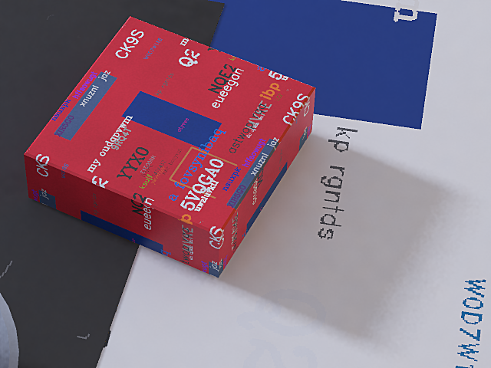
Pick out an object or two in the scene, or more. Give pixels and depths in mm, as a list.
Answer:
- box [171, 145]: 648 mm

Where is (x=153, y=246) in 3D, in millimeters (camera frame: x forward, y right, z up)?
(648, -34, -23)

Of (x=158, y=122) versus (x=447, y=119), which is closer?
(x=158, y=122)

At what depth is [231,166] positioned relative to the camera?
2.107 feet

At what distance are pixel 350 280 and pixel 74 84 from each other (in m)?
0.145

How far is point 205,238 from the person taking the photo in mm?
628

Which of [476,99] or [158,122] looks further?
[476,99]

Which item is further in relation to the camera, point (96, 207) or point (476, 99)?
point (476, 99)

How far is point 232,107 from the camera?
26.01 inches

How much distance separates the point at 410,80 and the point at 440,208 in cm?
6.8

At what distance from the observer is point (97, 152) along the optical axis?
2.116 feet

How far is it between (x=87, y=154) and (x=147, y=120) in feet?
0.091

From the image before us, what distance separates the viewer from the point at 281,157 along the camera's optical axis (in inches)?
26.02

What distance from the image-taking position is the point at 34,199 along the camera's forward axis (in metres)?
0.663

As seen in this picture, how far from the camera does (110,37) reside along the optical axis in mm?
720

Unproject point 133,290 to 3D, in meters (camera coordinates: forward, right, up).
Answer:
(0.640, -0.041, -0.039)

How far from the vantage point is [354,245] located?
656 millimetres
